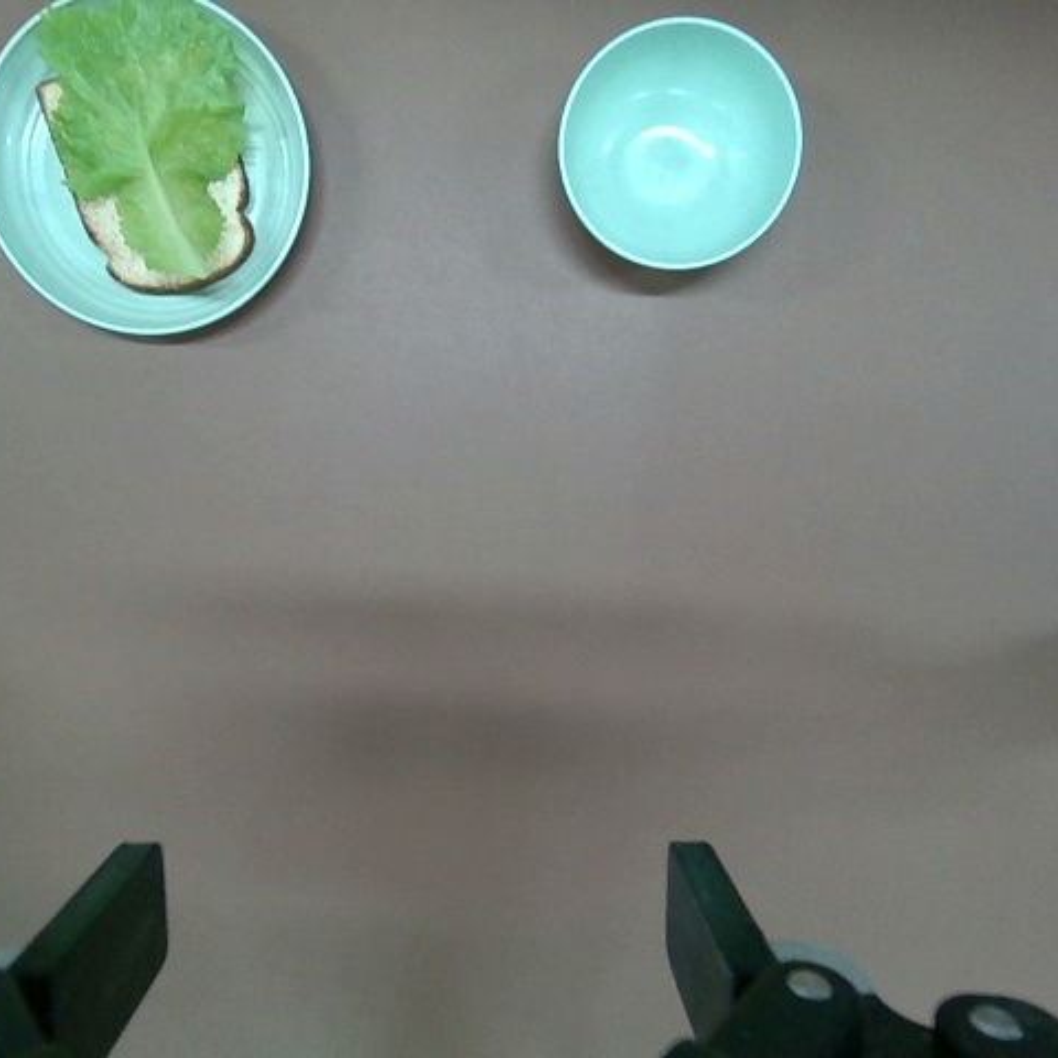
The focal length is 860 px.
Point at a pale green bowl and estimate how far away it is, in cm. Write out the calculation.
Location: (682, 126)
Edge pixels: (558, 144), (801, 144)
Apparent span = 801 - 558 = 243 px
Real span: about 13.6 cm
Distance = focal length * real span / apparent span = 860 * 13.6 / 243 = 48.1 cm
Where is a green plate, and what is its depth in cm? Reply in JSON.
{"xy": [31, 214], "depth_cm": 52.1}
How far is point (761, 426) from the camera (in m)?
0.548
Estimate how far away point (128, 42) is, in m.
0.488
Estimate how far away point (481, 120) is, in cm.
52.3
